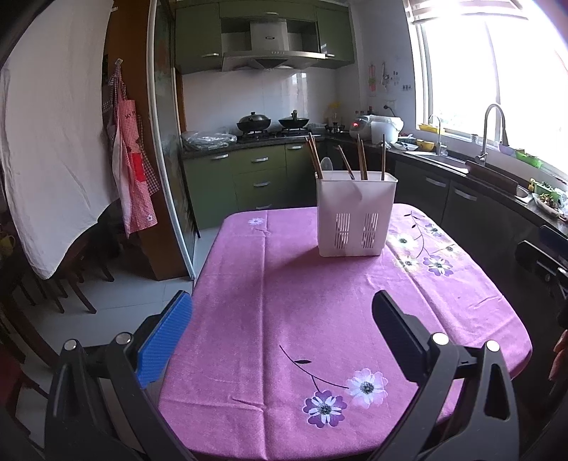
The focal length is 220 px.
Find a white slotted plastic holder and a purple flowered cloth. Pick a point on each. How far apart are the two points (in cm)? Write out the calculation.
White slotted plastic holder: at (354, 210), depth ≈ 36.5 cm
Purple flowered cloth: at (283, 365), depth ≈ 23.3 cm
Gap in the image plane ≈ 23.8 cm
Depth gap = 36.5 − 23.3 = 13.2 cm
Distance = √(gap in the image plane² + depth gap²) = √(23.8² + 13.2²) = 27.2 cm
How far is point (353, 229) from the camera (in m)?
0.38
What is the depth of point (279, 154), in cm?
180.3
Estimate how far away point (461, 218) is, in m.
0.74
